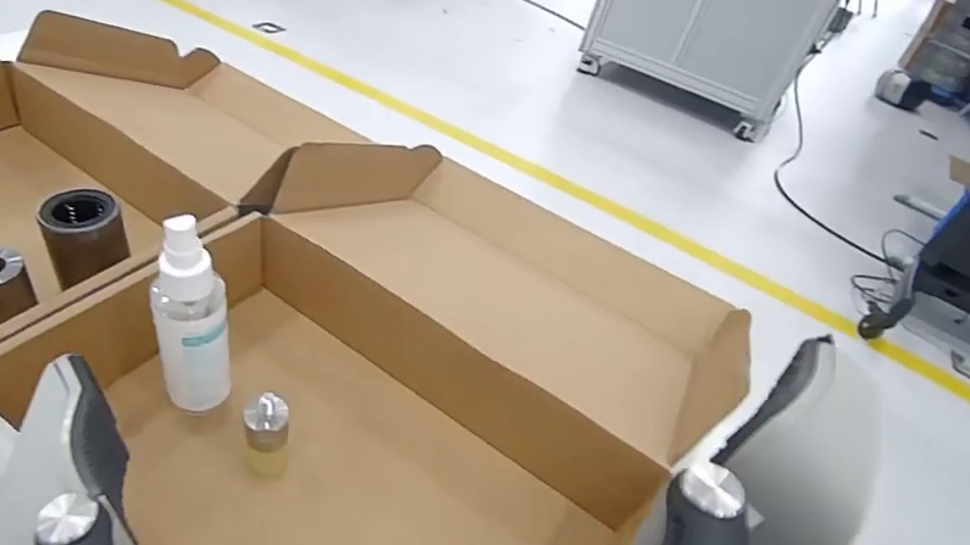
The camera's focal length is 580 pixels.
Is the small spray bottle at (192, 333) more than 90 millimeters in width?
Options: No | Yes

No

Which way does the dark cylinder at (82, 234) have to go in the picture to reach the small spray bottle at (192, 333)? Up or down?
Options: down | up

down

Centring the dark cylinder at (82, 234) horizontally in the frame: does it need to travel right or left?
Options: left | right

right

